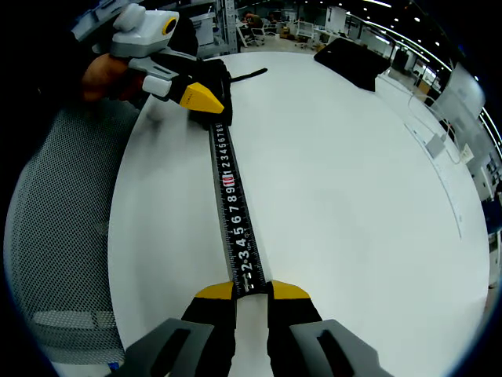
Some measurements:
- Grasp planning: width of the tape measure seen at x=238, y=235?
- 0.9 inches
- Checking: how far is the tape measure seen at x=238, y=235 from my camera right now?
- 4.7 inches
